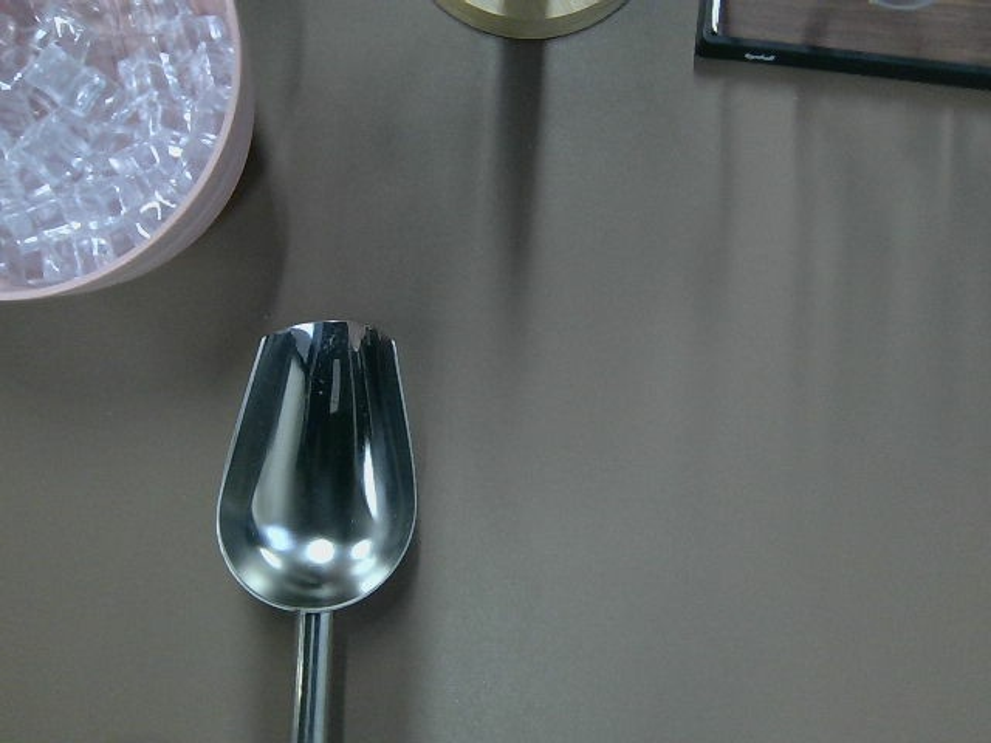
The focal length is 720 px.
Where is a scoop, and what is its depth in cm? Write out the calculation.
Pixel: (318, 491)
Edges: (218, 511), (406, 548)
Size in pixels = sqrt((406 - 218)**2 + (548 - 511)**2) = 192 px
Actual size ~ 9.4 cm
Distance from the camera = focal length * actual size / size in pixels = 720 * 9.4 / 192 = 35.2 cm
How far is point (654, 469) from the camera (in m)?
0.387
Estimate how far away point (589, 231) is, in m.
0.392
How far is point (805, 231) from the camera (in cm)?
39.0
